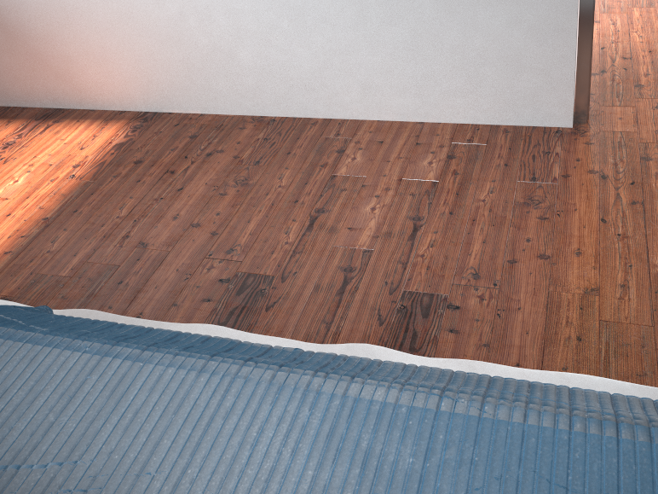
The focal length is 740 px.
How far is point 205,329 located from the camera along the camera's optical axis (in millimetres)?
2144

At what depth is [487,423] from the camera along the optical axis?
56.1 inches

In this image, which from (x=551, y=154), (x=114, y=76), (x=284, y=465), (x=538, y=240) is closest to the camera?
(x=284, y=465)

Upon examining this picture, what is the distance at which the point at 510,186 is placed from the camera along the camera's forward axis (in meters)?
2.55

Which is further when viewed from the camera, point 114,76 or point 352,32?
point 114,76

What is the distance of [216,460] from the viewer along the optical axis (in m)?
1.44

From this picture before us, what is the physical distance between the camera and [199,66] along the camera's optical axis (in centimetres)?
315

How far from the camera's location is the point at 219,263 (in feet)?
7.91

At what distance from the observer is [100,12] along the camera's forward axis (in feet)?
10.3

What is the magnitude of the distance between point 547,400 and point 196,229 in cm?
144

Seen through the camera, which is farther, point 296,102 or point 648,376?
point 296,102

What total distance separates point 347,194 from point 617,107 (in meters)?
1.17

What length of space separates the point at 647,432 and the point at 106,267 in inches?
67.4

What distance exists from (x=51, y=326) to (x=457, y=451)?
103 cm

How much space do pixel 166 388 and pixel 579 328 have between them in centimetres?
107

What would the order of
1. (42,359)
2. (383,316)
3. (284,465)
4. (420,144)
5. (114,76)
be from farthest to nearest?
(114,76), (420,144), (383,316), (42,359), (284,465)

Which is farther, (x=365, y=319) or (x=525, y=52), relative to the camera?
(x=525, y=52)

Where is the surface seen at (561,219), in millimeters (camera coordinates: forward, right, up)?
(2366, 737, 88)

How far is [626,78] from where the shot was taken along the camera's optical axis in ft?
10.1

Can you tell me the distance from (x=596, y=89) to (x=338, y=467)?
2231 millimetres

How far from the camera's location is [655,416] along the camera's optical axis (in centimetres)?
143

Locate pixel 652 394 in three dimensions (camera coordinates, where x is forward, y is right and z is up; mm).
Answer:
(1783, 749, -336)

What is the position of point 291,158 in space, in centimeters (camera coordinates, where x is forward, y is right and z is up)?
(288, -14, 35)
